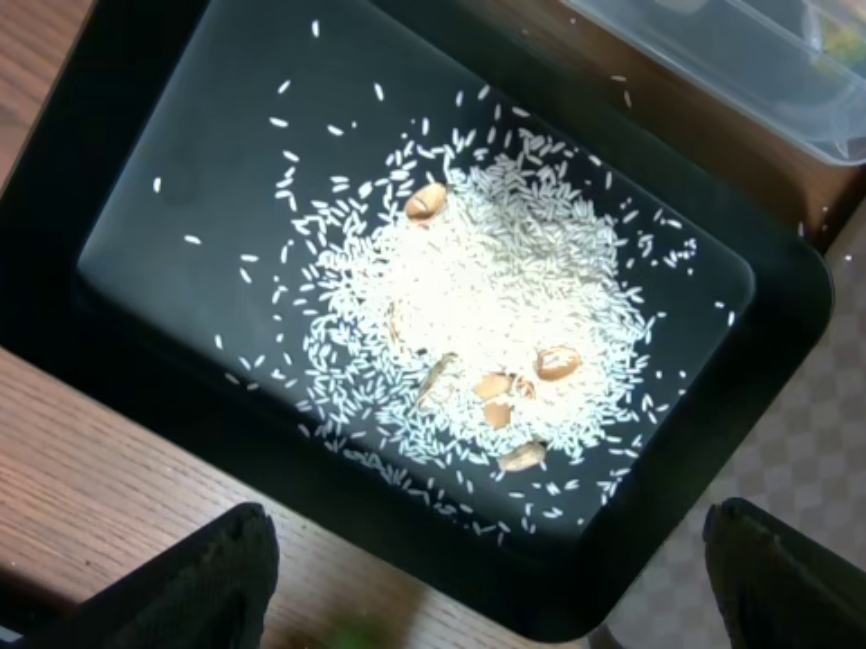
| forward distance from the fingertips along the gripper's pointing direction to the shallow black rectangular tray seen at <71, 298> | 0.150 m |
| lateral correction for the shallow black rectangular tray seen at <71, 298> | left by 0.172 m |
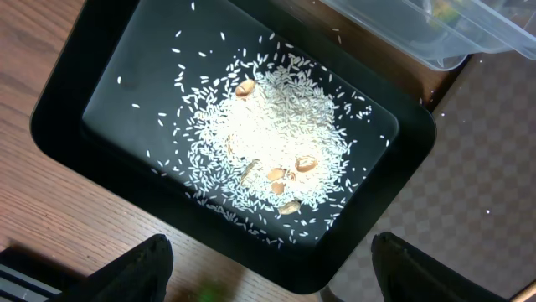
| forward distance from the fingertips along the gripper's pointing direction to the black tray seen at <97, 137> | 0.153 m |
| lateral correction for the black tray seen at <97, 137> | left by 0.155 m |
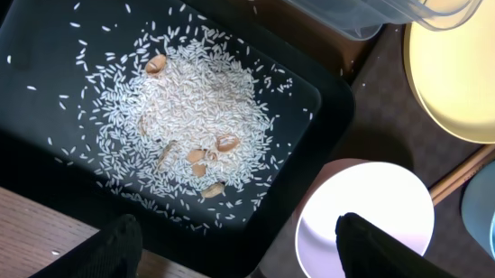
| forward distance from the fingertips along the gripper's pointing direction to the yellow plate seen at <463, 60> | 0.194 m |
| lateral correction for the yellow plate seen at <463, 60> | right by 0.208 m |
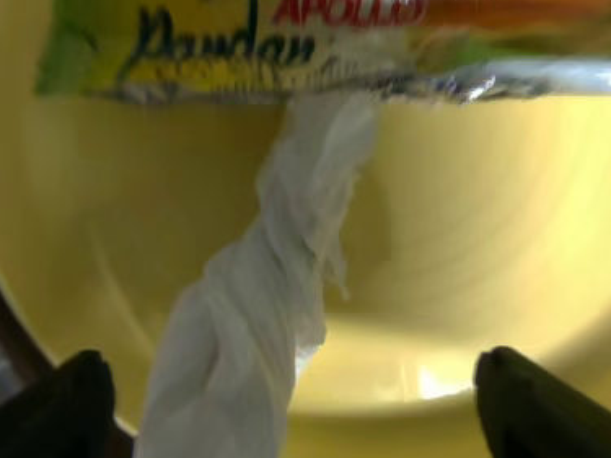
| forward distance from the fingertips along the gripper's pointing direction to the yellow plate seen at <577, 229> | 0.039 m |
| lateral correction for the yellow plate seen at <577, 229> | right by 0.070 m |
